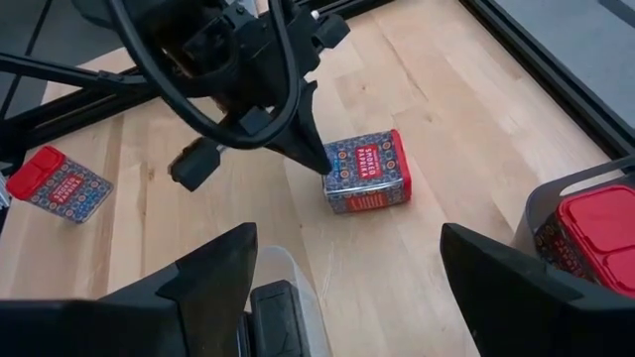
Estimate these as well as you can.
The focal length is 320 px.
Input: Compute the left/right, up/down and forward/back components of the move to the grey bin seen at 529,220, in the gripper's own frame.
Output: 13.4 centimeters to the right, then 4.9 centimeters down, then 10.2 centimeters forward
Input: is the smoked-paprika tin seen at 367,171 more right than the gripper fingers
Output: yes
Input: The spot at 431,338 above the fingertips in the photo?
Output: no
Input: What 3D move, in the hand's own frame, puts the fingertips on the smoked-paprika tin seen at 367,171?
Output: 3.4 centimeters to the right, then 4.5 centimeters down, then 19.6 centimeters forward
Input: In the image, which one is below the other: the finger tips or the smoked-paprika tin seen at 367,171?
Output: the finger tips
